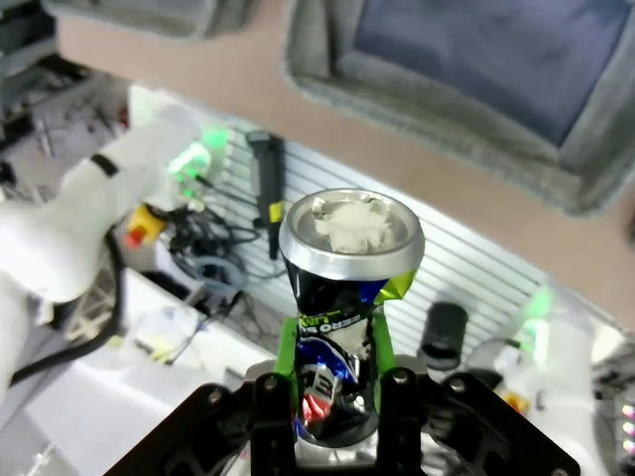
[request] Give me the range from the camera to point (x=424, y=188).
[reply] Roughly 35.8 centimetres.
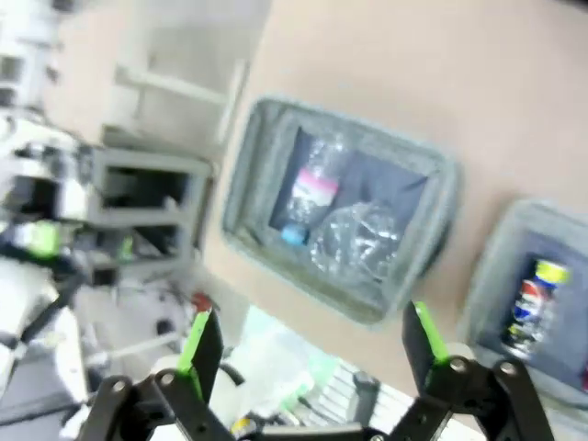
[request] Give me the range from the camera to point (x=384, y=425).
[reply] Roughly 59.6 centimetres.
